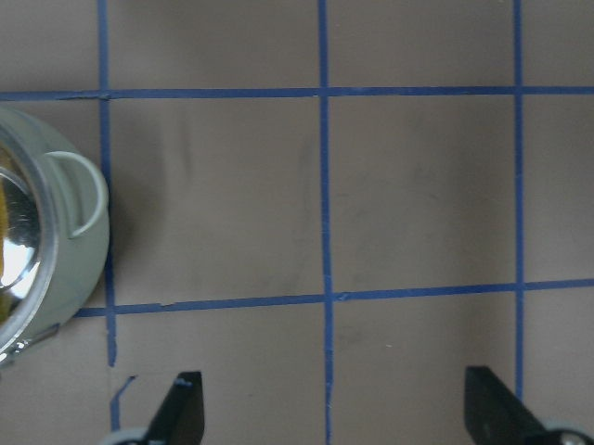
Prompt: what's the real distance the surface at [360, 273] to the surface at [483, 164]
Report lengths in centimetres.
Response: 19.5 centimetres

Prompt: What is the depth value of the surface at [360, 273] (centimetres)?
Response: 50.3 centimetres

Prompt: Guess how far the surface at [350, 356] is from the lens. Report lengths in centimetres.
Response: 50.7 centimetres

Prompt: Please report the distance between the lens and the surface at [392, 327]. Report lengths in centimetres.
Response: 51.0 centimetres

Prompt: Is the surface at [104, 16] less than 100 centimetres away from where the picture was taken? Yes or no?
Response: Yes

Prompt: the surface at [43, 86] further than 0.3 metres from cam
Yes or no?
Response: Yes

